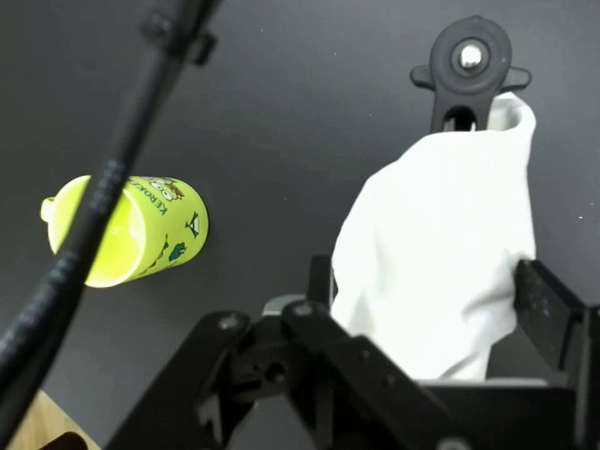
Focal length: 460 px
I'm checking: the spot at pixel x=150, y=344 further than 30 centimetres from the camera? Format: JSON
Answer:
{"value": true}
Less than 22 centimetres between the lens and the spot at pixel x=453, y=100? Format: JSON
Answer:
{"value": true}
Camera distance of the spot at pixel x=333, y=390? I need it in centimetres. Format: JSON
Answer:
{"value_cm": 9.6}
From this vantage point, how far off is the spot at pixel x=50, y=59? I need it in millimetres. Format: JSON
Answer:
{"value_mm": 481}
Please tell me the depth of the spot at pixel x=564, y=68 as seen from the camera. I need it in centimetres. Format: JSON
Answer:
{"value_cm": 33.4}
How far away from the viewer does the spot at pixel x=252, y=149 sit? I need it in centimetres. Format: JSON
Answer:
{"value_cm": 42.3}
